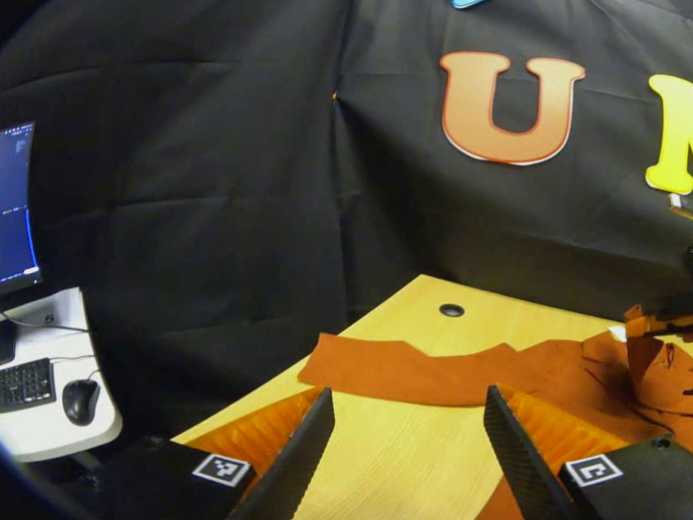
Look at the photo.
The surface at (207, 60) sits 565 mm from the camera.
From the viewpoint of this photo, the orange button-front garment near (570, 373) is 390 mm away.
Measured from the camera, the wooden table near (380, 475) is 241 mm away.
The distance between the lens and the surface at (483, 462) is 246 mm.
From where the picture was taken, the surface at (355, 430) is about 305 mm away.
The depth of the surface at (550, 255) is 582 mm.
